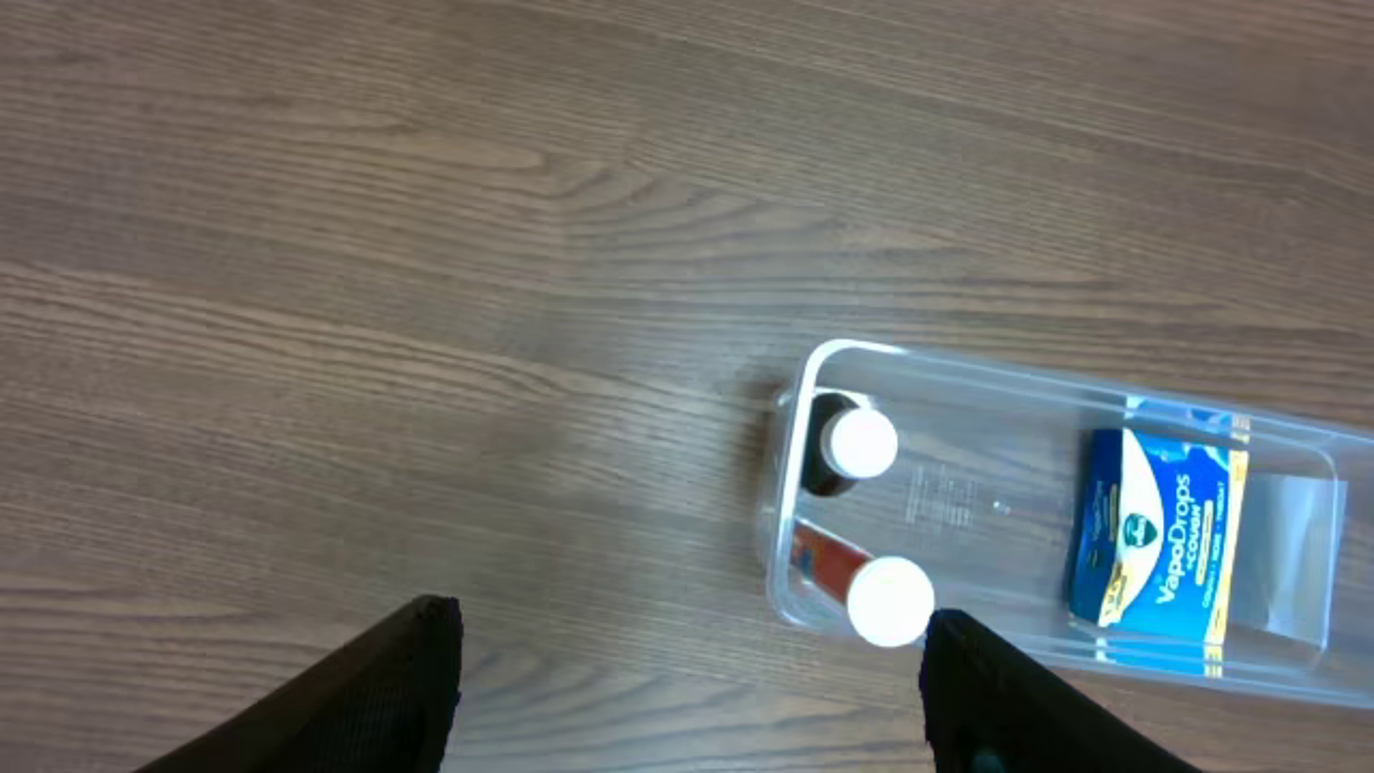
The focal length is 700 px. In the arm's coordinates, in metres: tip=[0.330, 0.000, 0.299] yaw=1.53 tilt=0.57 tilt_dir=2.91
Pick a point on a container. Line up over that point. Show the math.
Container: at (967, 512)
Spot straight below the gripper: (622, 499)
Error right in the image ≈ 0.206 m
Error up in the image ≈ -0.007 m
Image right, in the arm's axes = (cos(yaw), sin(yaw)) = (cos(1.53), sin(1.53)) = (0.041, 0.999)
Image up, in the arm's axes = (-sin(yaw), cos(yaw)) = (-0.999, 0.041)
Move = error right × image right + error up × image up = 0.206 × (0.041, 0.999) + (-0.007) × (-0.999, 0.041) = (0.015, 0.206) m
New position = tip + move = (0.330, 0.000) + (0.015, 0.206) = (0.345, 0.206) m
Distance to move = √(0.015² + 0.206²) = 0.207 m
Lined up to begin with (within 0.02 m)? 0.207 ≥ 0.02, so no
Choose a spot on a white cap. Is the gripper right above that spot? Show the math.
White cap: at (889, 602)
Spot straight below the gripper: (622, 499)
Error right in the image ≈ 0.098 m
Error up in the image ≈ -0.031 m
Image right, in the arm's axes = (cos(yaw), sin(yaw)) = (cos(1.53), sin(1.53)) = (0.041, 0.999)
Image up, in the arm's axes = (-sin(yaw), cos(yaw)) = (-0.999, 0.041)
Move = error right × image right + error up × image up = 0.098 × (0.041, 0.999) + (-0.031) × (-0.999, 0.041) = (0.035, 0.097) m
New position = tip + move = (0.330, 0.000) + (0.035, 0.097) = (0.365, 0.097) m
Distance to move = √(0.035² + 0.097²) = 0.103 m
Lined up (within 0.02 m)? 0.103 ≥ 0.02, so no
